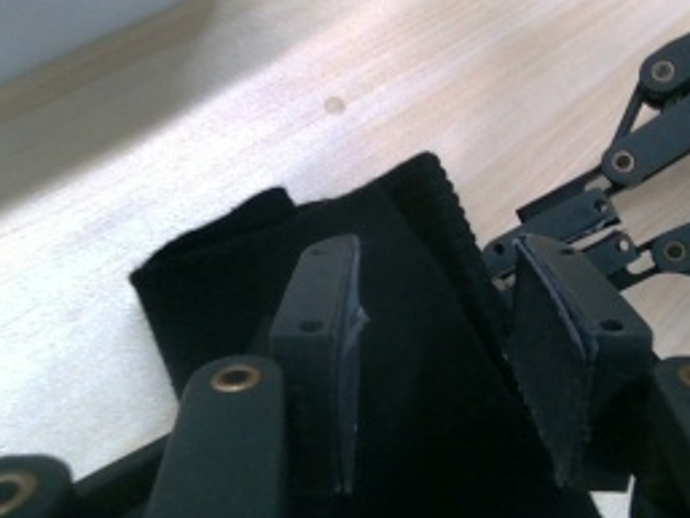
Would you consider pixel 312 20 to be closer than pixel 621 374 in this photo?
No

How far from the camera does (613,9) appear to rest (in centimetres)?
21.8

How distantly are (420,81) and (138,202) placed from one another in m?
0.093

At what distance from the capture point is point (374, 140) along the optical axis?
0.173m

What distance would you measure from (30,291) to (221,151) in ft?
0.189

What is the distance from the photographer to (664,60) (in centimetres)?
14.0

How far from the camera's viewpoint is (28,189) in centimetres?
14.3

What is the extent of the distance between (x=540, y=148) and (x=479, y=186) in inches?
1.18

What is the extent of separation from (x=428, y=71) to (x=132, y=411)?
0.132 m

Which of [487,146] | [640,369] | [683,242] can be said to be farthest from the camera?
[487,146]

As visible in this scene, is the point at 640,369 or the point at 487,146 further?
the point at 487,146

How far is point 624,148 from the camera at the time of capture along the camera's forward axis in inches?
5.40

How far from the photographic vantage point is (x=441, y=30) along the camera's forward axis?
0.627 feet

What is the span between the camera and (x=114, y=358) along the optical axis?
139 mm

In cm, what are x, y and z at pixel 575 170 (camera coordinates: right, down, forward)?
(7.9, -3.0, 19.3)

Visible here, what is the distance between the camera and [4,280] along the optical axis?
137mm

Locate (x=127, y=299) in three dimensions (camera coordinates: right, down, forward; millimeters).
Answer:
(-52, 10, 144)

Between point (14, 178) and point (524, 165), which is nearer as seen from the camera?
point (14, 178)

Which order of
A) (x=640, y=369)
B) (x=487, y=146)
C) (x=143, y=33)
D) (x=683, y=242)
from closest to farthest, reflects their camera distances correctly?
(x=640, y=369)
(x=683, y=242)
(x=143, y=33)
(x=487, y=146)

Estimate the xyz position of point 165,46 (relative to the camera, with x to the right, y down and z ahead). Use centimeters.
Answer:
(-5.0, -5.9, 16.2)

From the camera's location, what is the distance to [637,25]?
0.220 meters

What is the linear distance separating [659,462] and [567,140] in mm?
151
